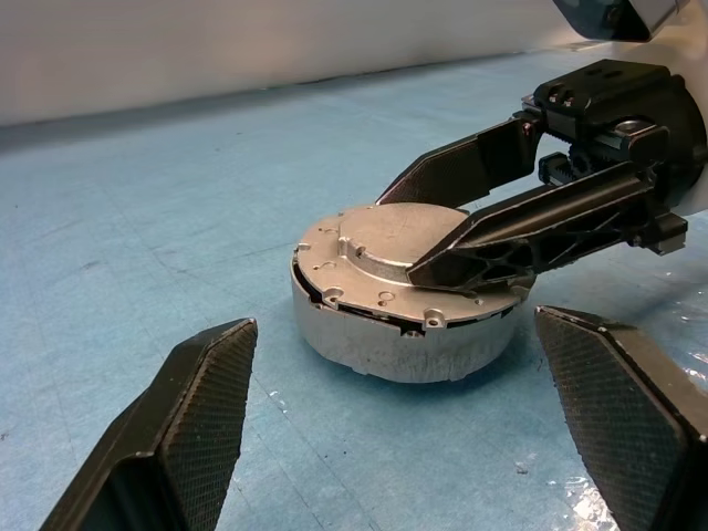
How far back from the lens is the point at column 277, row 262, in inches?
9.7

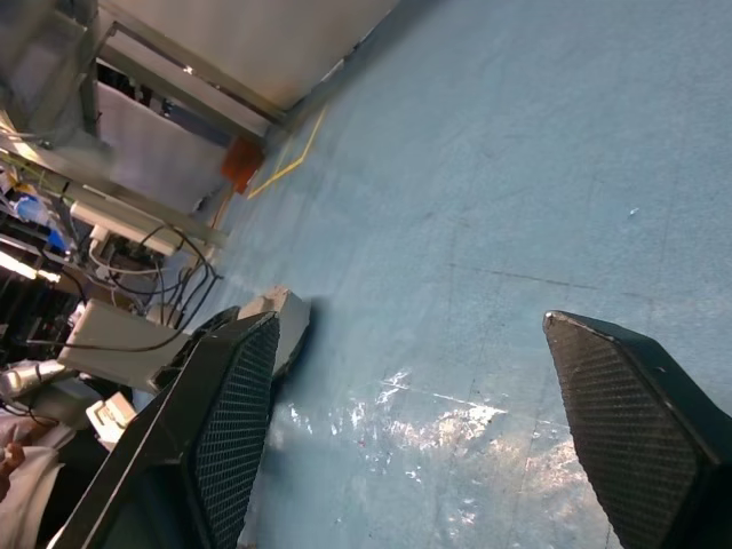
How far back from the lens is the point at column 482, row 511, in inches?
6.8

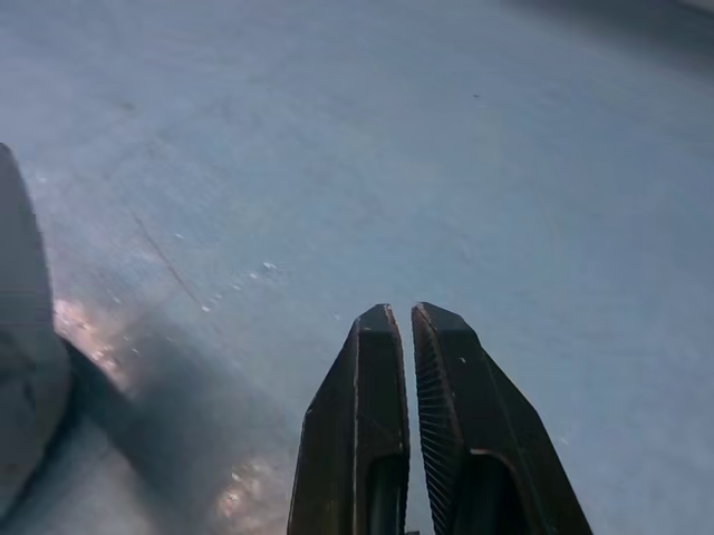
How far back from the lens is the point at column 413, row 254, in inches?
8.2

